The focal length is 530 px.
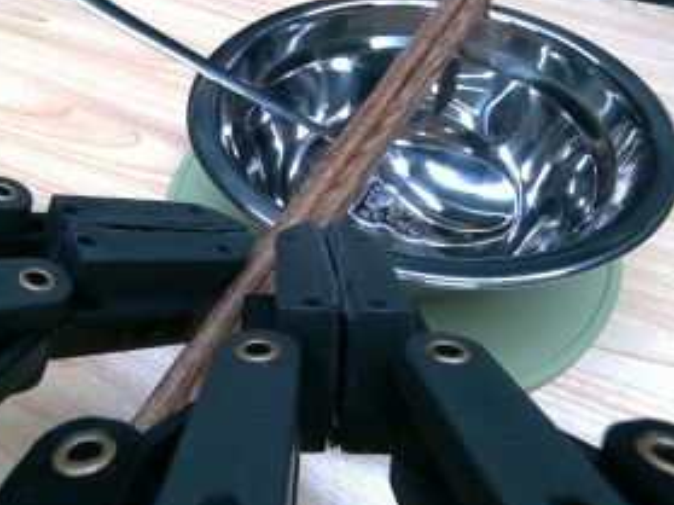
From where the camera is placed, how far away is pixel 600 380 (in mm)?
161

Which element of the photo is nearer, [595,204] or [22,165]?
[595,204]

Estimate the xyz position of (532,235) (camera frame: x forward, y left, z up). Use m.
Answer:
(0.170, -0.060, 0.005)

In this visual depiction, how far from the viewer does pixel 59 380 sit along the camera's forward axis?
0.15 metres

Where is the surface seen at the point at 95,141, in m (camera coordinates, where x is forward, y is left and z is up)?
(0.215, 0.104, 0.048)

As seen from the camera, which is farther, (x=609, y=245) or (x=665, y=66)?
(x=665, y=66)

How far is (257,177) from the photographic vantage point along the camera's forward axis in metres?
0.16

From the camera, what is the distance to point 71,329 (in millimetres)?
80

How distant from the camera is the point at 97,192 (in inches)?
7.70

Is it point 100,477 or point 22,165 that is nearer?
point 100,477

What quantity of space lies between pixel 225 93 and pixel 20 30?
0.19 meters

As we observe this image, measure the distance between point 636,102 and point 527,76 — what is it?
0.04 m

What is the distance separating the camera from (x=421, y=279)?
0.377 ft

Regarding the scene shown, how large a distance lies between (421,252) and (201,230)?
98mm

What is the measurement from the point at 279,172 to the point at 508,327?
0.286ft

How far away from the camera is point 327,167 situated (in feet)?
0.38

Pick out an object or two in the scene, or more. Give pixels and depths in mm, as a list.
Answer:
- long wooden stick [349, 143]: 122 mm
- round green mat [544, 312]: 170 mm
- metal utensil [134, 25]: 146 mm
- steel bowl [496, 131]: 194 mm

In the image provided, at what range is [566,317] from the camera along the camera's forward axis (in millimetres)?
169
